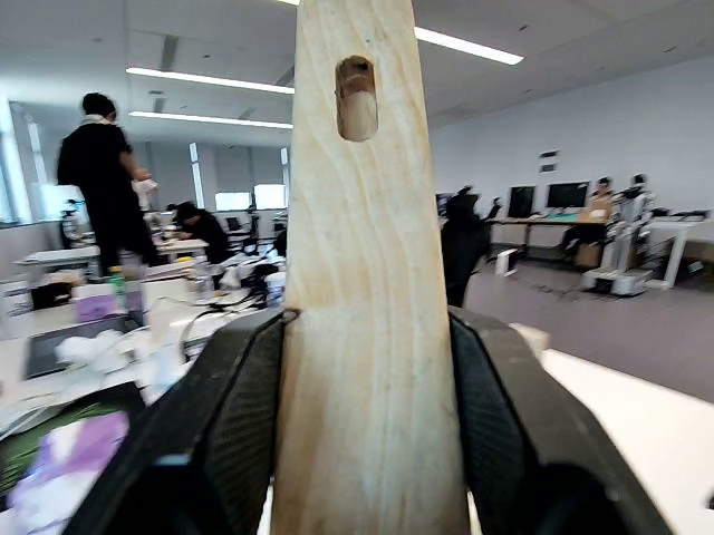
How much distance separates the camera from the loose leg at (363, 280)? Answer in centimeters.
8.6 centimeters.
How much distance separates the camera from the surface at (87, 388)? Answer in centimeters.
69.5 centimeters.
How much distance separates the camera from the surface at (412, 78)? Answer in centimeters.
10.1 centimeters.
How much distance separates the camera from the surface at (401, 357)? Answer in centimeters.
8.0 centimeters.
How much distance separates the camera from the surface at (328, 388)? Answer in centimeters.
7.9 centimeters.
How much distance separates the camera from the surface at (260, 381)? Answer in centimeters.
7.2 centimeters.
Guess how far the surface at (449, 371) is from the lens. Answer in centimeters.
7.9 centimeters.
Can you tell if the surface at (393, 97) is more than 7.2 centimeters away from the camera?
Yes.
